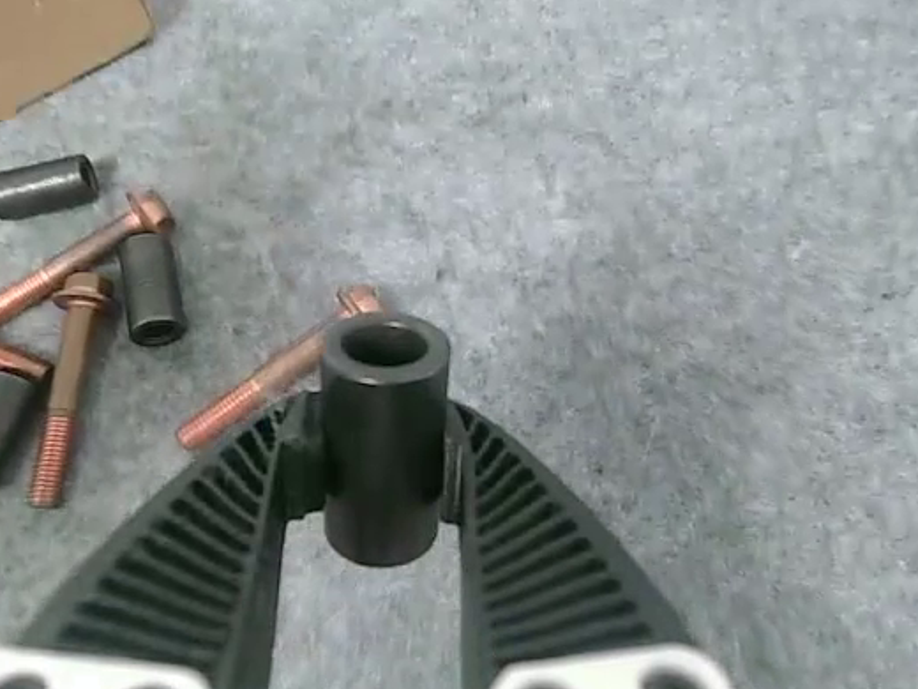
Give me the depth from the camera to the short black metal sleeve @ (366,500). approximately 12 centimetres
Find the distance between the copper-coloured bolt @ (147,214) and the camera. approximately 27 centimetres
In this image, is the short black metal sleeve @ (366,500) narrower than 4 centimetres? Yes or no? yes
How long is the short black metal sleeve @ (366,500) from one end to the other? approximately 4 centimetres
